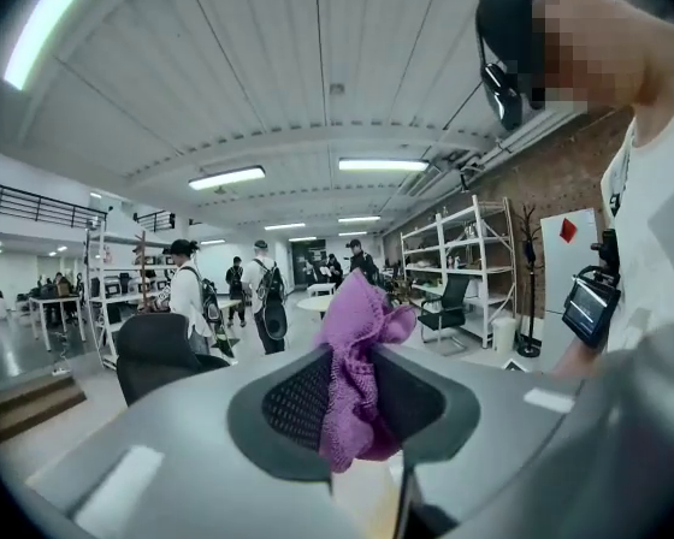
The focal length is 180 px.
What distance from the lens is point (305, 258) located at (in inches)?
154.61

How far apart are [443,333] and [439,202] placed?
289.2cm

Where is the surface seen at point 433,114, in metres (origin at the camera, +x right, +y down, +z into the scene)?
(1.089, -1.753, 1.475)

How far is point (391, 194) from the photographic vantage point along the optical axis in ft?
11.61

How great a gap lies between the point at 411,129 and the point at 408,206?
96.79 inches

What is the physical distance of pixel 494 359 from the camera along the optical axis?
1607mm

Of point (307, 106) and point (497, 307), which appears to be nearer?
point (307, 106)

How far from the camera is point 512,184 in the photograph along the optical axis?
1716mm

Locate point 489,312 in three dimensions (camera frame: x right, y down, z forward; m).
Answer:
(2.127, 0.649, 2.065)

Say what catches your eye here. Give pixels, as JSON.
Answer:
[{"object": "purple knitted cloth", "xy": [355, 368]}]

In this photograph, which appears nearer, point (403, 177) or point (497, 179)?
point (497, 179)

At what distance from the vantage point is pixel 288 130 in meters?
1.77

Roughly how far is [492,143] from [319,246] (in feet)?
11.70

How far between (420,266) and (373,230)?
1333 millimetres

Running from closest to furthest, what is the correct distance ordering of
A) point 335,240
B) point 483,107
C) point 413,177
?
point 483,107
point 413,177
point 335,240

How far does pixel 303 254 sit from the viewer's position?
3.93 metres

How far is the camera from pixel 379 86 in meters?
1.19

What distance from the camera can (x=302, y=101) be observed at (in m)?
1.41
